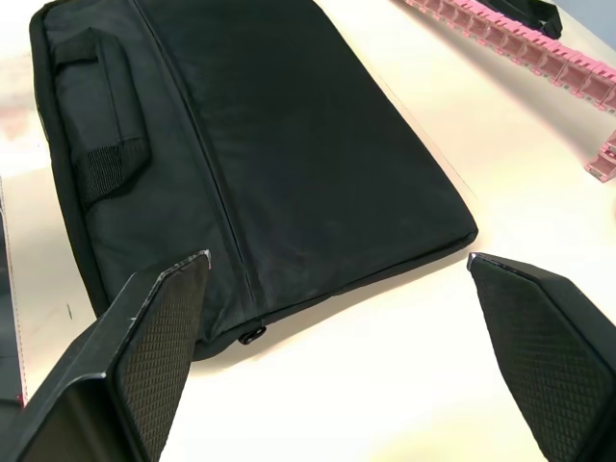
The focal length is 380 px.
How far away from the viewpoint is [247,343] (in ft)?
0.79

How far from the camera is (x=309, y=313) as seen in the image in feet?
0.89

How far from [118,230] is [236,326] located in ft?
0.34

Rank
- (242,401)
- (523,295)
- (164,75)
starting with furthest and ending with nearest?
(164,75) > (242,401) > (523,295)

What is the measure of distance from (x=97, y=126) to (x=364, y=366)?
0.891ft

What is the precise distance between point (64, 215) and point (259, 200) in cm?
13.6

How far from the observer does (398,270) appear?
0.920 feet

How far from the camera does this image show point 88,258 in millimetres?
247

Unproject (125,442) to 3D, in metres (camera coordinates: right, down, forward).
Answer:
(-0.029, 0.035, 0.060)

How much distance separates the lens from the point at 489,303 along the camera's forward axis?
0.10 m

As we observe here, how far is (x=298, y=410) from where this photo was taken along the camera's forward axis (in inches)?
9.29

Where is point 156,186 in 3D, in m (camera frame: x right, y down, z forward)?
(-0.108, -0.030, 0.268)

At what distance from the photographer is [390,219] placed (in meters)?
0.29

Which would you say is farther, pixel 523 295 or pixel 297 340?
pixel 297 340

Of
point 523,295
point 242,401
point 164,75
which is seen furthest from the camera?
point 164,75

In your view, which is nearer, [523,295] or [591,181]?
[523,295]

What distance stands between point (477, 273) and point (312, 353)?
17.7cm

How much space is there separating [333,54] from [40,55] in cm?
27.5

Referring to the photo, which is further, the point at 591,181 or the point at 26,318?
the point at 591,181

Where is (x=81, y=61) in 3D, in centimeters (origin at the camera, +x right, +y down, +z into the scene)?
(-20.3, -14.9, 33.4)

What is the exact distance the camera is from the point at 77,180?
0.28 meters

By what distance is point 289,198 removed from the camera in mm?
279

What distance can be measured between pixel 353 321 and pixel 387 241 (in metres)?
0.06
